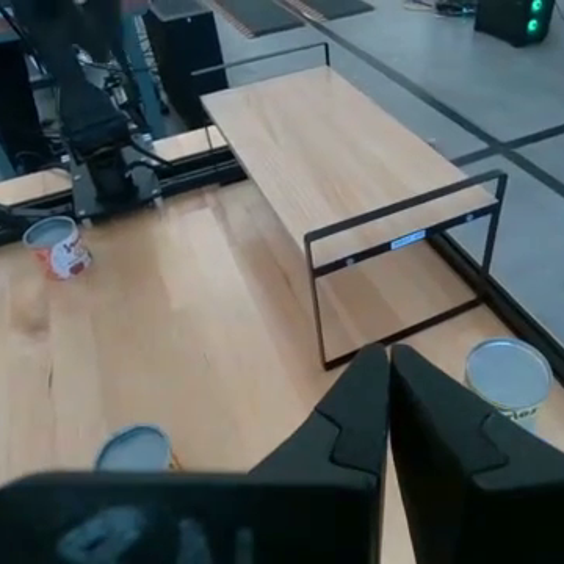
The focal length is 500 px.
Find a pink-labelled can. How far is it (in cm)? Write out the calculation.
Position in the image: (50, 237)
Endpoints: (41, 221), (78, 273)
Size in the image = √((78 − 41)² + (273 − 221)²) = 64 px
Actual size ≈ 8.4 cm
Distance = focal length × actual size / size in the image = 500 × 8.4 / 64 = 65.6 cm
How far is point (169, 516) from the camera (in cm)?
3.3
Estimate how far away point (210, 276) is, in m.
0.654
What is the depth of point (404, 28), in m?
3.770
